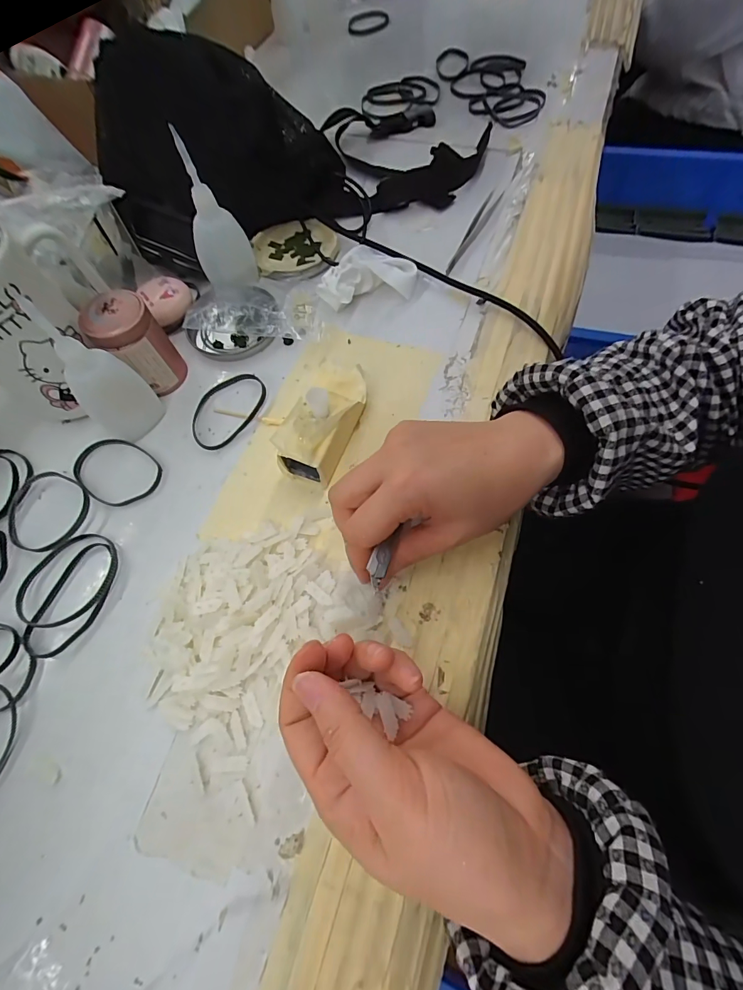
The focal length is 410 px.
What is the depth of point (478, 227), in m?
0.38
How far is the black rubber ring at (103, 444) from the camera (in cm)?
29.8
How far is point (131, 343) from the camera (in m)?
0.29
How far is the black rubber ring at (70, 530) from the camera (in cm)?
28.7
